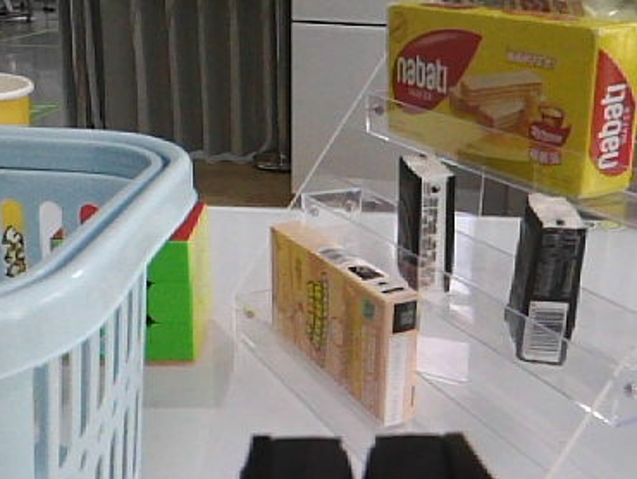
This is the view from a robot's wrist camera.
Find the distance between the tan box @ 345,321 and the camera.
around 20.3 inches

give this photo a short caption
snack boxes on a clear rack beside a blue basket

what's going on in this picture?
a light blue basket and a colourful puzzle cube sit on a white table next to a clear tiered rack holding a yellow nabati box, a tan box and two small dark boxes.

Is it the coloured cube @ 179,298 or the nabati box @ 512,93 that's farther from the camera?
the coloured cube

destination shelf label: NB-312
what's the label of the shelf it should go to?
NB-312

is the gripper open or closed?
it looks nearly closed, with just a narrow gap between the two dark fingertips.

